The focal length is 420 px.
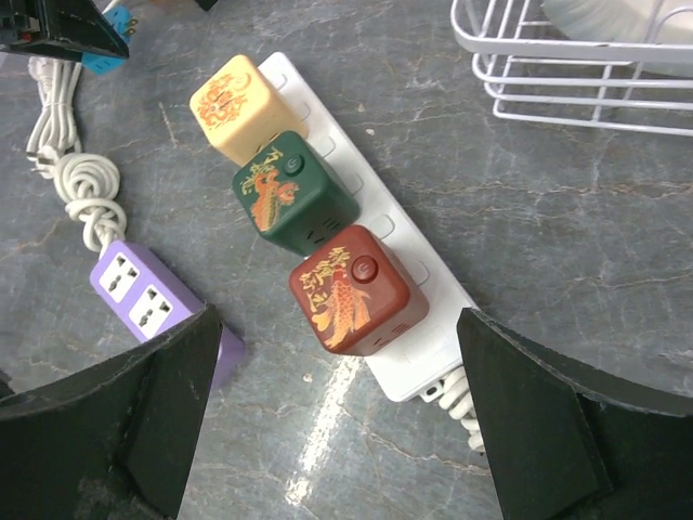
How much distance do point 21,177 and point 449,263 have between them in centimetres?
53.7

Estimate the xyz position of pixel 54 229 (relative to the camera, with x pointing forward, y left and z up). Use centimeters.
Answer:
(47.3, 32.8, 3.6)

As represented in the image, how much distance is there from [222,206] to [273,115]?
0.126m

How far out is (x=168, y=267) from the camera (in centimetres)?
39.7

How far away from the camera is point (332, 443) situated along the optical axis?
11.86 inches

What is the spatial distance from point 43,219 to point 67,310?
12.7cm

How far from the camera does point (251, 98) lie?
0.939ft

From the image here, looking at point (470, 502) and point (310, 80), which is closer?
point (470, 502)

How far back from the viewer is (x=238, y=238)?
14.73 inches

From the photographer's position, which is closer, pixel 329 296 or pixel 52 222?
pixel 329 296

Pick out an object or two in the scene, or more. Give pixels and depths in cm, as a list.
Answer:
- white power strip (422, 358): 26.3 cm

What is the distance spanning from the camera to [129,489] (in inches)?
3.47

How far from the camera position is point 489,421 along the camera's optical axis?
118 mm

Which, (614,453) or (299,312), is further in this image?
(299,312)

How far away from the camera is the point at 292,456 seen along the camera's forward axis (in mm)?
310

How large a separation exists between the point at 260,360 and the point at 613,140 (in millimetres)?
299

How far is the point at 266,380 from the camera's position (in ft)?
1.088

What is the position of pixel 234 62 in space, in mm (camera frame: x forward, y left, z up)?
(302, 79, 142)
